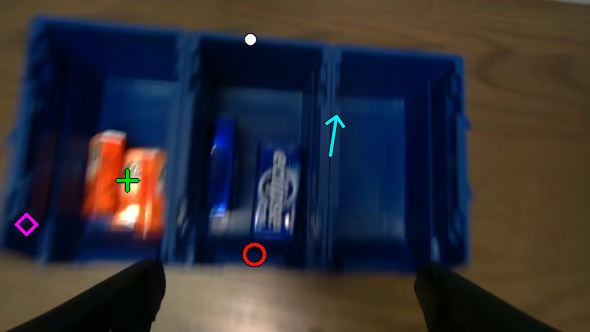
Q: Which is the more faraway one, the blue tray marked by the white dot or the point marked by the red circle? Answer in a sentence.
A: Measured from the camera, the farther of the blue tray marked by the white dot and the point marked by the red circle is the point marked by the red circle.
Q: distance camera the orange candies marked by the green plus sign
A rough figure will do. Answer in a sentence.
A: From the viewpoint of this photo, the orange candies marked by the green plus sign is 241 mm away.
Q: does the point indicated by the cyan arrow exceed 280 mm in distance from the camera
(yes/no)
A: No.
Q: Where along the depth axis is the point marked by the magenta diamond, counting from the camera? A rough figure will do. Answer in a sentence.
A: The distance from the camera to the point marked by the magenta diamond comes out to 188 mm.
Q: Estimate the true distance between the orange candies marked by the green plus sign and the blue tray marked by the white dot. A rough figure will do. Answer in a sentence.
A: The distance of the orange candies marked by the green plus sign from the blue tray marked by the white dot is about 146 mm.
